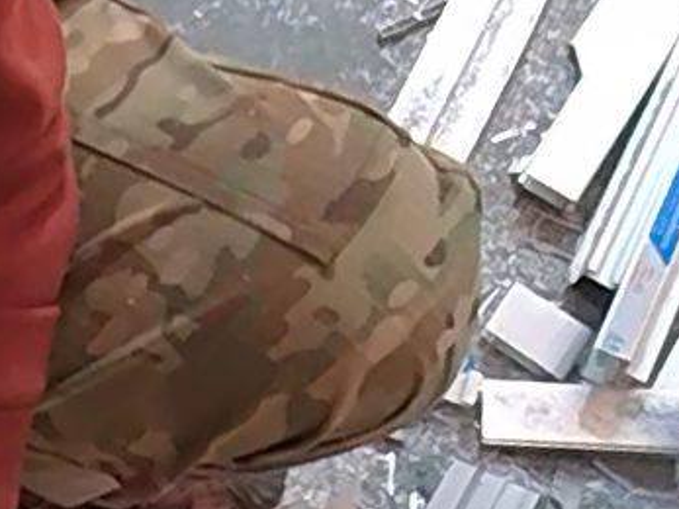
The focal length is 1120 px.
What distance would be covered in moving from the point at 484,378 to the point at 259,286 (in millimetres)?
438

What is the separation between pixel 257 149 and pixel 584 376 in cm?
48.3

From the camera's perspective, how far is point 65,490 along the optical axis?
56.6cm

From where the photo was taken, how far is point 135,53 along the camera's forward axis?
410 millimetres

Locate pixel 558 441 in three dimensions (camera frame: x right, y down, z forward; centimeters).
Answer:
(14.9, 12.7, 76.7)

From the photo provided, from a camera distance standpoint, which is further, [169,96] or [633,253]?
[633,253]

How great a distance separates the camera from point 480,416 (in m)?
0.769

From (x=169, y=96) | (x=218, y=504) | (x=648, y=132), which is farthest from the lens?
(x=648, y=132)

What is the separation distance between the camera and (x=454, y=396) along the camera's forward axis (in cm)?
76.9

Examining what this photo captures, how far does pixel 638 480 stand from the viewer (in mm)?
776

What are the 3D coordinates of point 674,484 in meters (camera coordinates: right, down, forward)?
(0.229, 0.158, 0.776)

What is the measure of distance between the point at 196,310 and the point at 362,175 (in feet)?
0.231

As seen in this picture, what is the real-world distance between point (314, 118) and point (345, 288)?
0.064 m

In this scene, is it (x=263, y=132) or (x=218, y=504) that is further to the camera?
(x=218, y=504)

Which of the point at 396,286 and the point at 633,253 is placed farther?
the point at 633,253

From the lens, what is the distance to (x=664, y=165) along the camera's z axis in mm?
806

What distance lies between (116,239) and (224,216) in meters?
0.038

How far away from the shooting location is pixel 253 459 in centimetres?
39.7

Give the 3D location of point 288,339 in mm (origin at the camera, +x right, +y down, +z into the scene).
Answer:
(-16, 27, 358)

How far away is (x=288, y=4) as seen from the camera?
0.883 metres

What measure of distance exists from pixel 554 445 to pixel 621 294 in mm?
112

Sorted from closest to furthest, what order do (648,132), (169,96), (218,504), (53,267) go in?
(53,267), (169,96), (218,504), (648,132)

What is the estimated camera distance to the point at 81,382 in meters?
0.379
